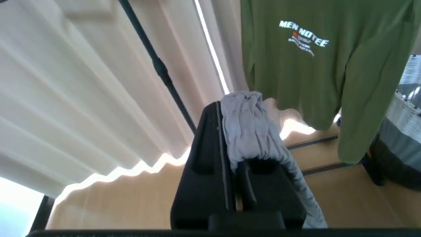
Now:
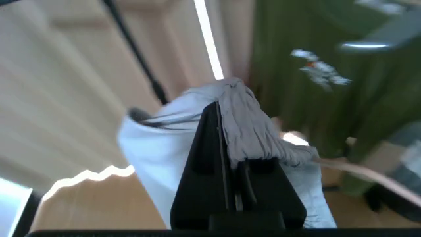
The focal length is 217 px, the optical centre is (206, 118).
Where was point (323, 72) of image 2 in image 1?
[304, 39]
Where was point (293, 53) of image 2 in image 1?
[279, 25]
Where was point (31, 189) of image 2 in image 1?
[42, 194]
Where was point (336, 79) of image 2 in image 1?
[316, 43]
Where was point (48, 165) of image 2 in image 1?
[59, 167]
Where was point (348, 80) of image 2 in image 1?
[326, 41]
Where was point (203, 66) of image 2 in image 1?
[200, 53]
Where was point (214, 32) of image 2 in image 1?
[206, 17]
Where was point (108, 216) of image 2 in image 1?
[118, 215]
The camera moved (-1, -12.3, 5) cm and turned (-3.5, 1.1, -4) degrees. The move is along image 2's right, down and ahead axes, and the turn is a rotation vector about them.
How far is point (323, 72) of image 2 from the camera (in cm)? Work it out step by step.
In image 1: (304, 39)
Lens distortion: small
Without the rotation = (304, 39) rotated by (3.5, -1.1, 4) degrees = (307, 31)
Disparity in y = 31 − 72 = -41 px
Pixels from centre = 31 − 118 = -87 px
Depth = (focal length × move down − pixels from centre × move ahead) / disparity = (217 × (-12.3) − (-87) × 5) / (-41) = (-2669.1 − (-435)) / (-41) = -2234.1 / (-41) = 54.5 cm
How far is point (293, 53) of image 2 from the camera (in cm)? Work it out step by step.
In image 1: (279, 25)
Lens distortion: small
Without the rotation = (279, 25) rotated by (3.5, -1.1, 4) degrees = (283, 15)
Disparity in y = 15 − 53 = -38 px
Pixels from centre = 15 − 118 = -103 px
Depth = (focal length × move down − pixels from centre × move ahead) / disparity = (217 × (-12.3) − (-103) × 5) / (-38) = (-2669.1 − (-515)) / (-38) = -2154.1 / (-38) = 56.7 cm
